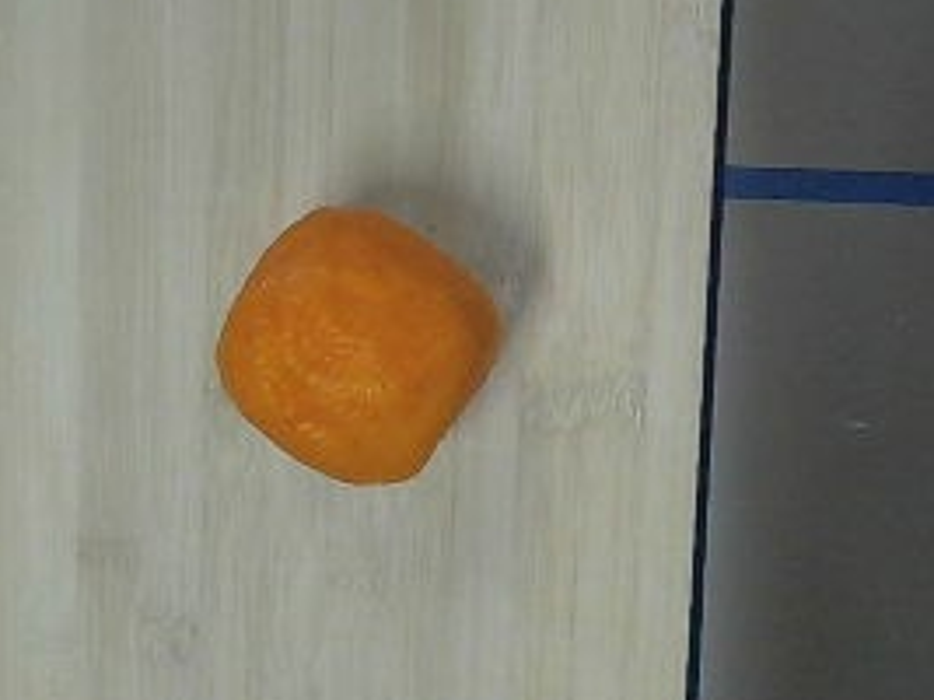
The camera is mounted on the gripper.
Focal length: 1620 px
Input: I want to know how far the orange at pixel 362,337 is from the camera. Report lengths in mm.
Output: About 428 mm.
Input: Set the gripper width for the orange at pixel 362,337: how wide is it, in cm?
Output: About 6.7 cm.
